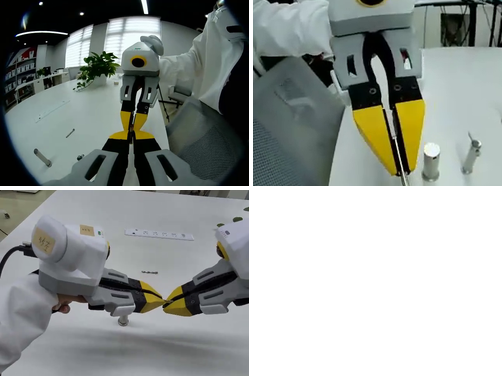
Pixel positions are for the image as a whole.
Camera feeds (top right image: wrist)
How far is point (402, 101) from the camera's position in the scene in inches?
4.74

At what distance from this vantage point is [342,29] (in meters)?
0.150

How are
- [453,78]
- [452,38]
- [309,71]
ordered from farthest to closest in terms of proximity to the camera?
[452,38] > [453,78] > [309,71]

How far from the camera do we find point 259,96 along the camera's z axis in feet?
0.764

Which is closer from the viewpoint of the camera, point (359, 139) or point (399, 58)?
point (399, 58)

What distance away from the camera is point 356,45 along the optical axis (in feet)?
0.497

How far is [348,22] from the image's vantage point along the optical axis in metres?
0.144

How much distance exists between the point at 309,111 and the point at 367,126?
241 millimetres

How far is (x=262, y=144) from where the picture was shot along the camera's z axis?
0.206 meters

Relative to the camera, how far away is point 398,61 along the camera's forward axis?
141mm

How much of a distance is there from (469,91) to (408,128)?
1.002 feet

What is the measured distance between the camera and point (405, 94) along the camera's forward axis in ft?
0.405

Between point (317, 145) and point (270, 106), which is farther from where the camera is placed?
point (317, 145)

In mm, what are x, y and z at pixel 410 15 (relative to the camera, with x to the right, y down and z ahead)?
(28, -73, 148)

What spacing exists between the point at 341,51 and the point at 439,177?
0.202 meters

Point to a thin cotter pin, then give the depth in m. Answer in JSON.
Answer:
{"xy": [398, 152], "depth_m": 0.108}

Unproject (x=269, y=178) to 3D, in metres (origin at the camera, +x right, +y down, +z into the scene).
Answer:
(-0.158, 0.110, 0.190)

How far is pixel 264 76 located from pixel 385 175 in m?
0.255

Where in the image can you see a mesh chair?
[269,166]
